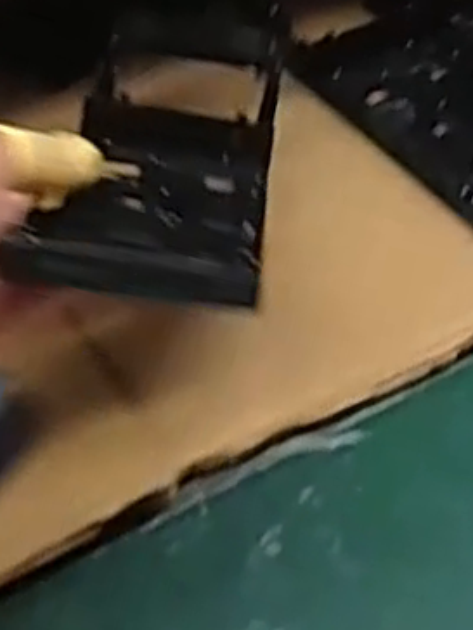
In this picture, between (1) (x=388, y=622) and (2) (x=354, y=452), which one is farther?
(2) (x=354, y=452)

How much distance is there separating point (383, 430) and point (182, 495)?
0.073 metres

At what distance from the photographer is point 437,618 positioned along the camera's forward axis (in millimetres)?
360

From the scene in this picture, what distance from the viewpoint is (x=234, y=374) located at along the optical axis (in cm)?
41.3

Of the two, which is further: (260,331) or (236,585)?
(260,331)

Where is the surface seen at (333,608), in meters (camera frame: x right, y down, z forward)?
(0.030, 0.089, 0.365)

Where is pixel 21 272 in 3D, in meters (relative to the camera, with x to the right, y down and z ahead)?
(-0.060, -0.013, 0.330)

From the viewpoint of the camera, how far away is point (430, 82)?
0.537 meters

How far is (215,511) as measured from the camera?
1.276 ft

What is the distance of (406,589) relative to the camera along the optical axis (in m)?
0.367

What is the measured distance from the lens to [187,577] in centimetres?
37.4

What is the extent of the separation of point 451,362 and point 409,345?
1.6cm

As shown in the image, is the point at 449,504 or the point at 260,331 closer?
the point at 449,504

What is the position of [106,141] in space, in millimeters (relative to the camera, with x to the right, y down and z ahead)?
(-51, -69, 448)

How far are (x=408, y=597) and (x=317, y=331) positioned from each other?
10.3 centimetres

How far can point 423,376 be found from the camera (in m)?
0.416

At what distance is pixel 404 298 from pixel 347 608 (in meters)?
0.122

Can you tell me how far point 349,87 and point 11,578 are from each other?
0.282 meters

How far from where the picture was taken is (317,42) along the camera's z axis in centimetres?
54.2

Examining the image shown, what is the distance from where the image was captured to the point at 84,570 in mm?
376

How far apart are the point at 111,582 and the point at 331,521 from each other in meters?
0.072
